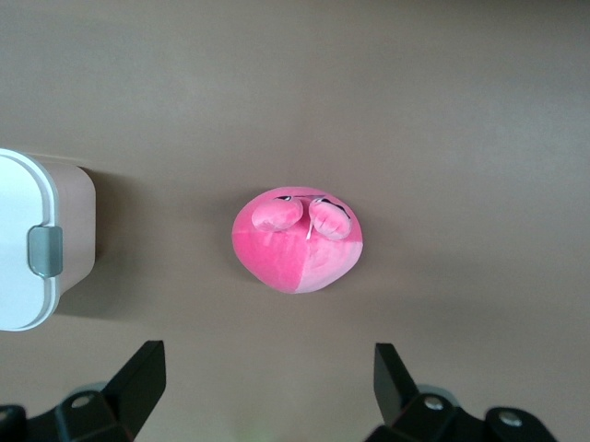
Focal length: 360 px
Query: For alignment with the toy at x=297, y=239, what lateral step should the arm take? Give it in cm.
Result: Right: 1.3 cm
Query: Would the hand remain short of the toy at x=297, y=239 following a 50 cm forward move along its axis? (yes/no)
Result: No
